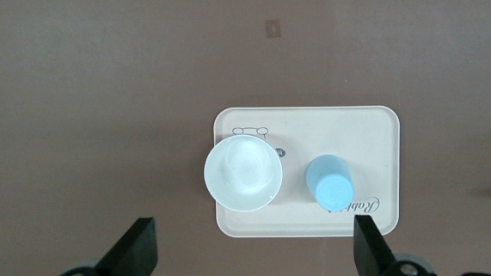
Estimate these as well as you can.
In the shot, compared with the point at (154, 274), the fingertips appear higher.
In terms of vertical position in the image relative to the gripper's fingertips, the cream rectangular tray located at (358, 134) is further up.
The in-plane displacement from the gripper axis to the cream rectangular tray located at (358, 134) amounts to 14.3 centimeters right and 3.7 centimeters down.
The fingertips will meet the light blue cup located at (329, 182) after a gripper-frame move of 8.4 centimeters right, 8.9 centimeters down and 30.4 centimeters forward.
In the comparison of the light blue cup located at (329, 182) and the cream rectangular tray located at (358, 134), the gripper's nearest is the light blue cup.
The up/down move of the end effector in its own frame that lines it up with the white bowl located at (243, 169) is 9.2 centimeters down.
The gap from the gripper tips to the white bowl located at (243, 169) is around 38.9 centimeters.
